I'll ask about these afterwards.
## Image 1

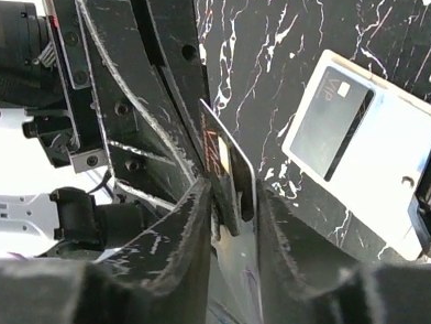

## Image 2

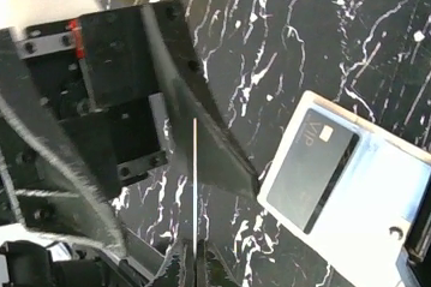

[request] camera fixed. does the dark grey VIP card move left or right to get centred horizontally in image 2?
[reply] Left.
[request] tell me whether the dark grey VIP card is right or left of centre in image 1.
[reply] Right.
